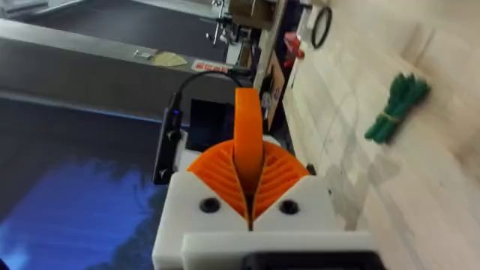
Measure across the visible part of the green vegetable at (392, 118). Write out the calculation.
True size ≈ 8.9 cm
Edge pixels: (380, 143), (415, 77)
Apparent size = sqrt((415 - 380)^2 + (143 - 77)^2) = 75 px
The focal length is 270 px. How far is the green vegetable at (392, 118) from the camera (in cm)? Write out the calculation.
Depth = focal length * true size / apparent size = 270 * 8.9 / 75 = 32.0 cm
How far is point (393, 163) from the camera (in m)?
0.344
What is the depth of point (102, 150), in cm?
290.1
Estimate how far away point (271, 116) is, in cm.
154.6
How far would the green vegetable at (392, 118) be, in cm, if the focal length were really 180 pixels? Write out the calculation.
Depth = focal length * true size / apparent size = 180 * 8.9 / 75 = 21.4 cm
